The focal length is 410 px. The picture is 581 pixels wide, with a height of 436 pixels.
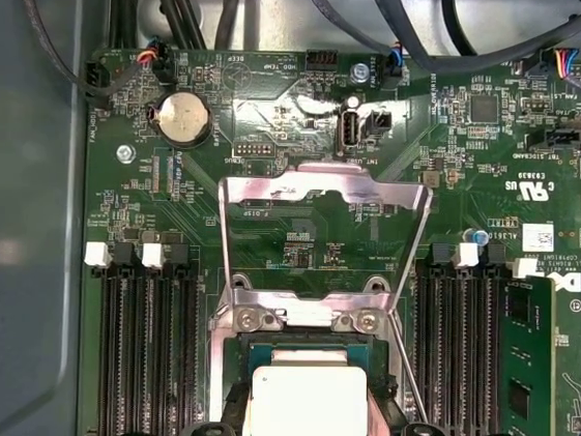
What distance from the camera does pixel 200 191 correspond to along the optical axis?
0.17 metres

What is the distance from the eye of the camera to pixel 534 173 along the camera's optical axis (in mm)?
170

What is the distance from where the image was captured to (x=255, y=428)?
0.490ft

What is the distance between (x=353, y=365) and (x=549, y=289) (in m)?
0.07

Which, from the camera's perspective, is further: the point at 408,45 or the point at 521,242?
the point at 521,242

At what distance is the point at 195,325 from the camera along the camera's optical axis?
16.1cm

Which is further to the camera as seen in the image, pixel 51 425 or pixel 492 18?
pixel 492 18

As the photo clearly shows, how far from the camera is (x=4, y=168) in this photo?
12.0cm

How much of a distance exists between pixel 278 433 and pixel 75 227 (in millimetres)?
111

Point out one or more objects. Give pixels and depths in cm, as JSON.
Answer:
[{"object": "green stick", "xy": [524, 368], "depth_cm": 14.6}, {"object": "cpu", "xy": [302, 403], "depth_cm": 15.0}]

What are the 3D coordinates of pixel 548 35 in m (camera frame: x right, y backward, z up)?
(0.101, -0.162, 0.071)

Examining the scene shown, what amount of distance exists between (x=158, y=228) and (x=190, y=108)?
0.162ft

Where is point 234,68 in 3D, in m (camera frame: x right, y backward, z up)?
(-0.023, -0.170, 0.061)

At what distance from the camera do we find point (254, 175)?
168 millimetres

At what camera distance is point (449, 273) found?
159 millimetres

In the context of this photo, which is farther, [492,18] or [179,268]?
[492,18]

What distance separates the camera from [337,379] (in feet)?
0.49

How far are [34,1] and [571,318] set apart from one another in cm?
22.7
